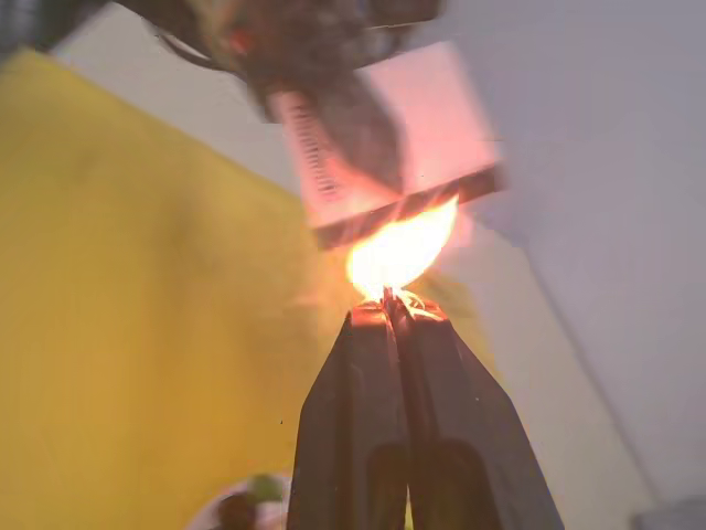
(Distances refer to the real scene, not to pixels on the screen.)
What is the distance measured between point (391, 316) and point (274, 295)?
9.65 inches

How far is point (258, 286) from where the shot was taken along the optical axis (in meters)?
0.321

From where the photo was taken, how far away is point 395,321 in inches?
3.43

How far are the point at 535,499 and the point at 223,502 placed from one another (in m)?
0.182

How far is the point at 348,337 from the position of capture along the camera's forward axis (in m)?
0.077

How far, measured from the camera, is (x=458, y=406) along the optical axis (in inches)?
2.50

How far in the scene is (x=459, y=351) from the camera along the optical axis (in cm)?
7.3

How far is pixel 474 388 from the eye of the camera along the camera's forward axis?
6.7 cm

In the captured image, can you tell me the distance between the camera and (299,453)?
0.201ft

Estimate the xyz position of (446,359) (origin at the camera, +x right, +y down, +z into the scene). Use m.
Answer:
(0.015, 0.016, 0.070)

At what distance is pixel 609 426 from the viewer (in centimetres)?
57.0

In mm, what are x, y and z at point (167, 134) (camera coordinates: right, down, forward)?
(-157, -107, 364)

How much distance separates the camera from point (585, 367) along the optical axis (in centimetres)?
65.3

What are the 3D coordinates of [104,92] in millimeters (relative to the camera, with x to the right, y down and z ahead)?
(-204, -138, 351)
